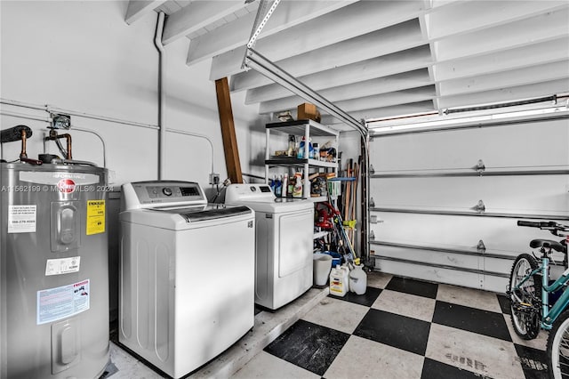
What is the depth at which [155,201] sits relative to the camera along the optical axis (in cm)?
189

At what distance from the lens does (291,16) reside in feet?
6.08

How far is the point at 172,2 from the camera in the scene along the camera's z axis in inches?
83.7

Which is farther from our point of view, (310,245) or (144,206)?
(310,245)

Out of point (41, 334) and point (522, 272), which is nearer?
point (41, 334)

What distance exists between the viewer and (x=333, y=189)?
12.3 feet

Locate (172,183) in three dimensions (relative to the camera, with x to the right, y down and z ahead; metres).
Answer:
(-0.90, -0.05, 2.10)

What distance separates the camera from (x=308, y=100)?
257 centimetres

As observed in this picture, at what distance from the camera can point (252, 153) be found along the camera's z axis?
3.60m

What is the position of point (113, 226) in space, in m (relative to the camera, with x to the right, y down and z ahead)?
(-1.40, 0.30, 2.13)

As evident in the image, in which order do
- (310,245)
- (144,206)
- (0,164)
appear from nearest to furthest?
(0,164)
(144,206)
(310,245)

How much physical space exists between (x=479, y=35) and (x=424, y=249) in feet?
8.33

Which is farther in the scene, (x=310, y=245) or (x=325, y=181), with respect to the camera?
(x=325, y=181)

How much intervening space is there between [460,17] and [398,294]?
8.95ft

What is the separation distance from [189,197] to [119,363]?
118 cm

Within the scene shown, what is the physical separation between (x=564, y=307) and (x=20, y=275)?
3.14 m

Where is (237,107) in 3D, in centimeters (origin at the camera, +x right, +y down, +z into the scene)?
(-60, -106, 336)

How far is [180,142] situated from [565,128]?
410cm

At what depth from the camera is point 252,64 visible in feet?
5.97

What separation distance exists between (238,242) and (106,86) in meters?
1.56

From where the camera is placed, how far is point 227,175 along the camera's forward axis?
308 cm

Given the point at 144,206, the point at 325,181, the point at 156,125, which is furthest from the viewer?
the point at 325,181

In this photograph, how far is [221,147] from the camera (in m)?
3.01
